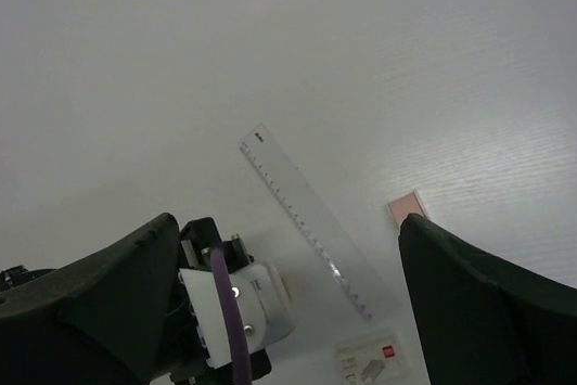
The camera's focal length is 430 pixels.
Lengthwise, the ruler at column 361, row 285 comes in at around 0.19 metres.
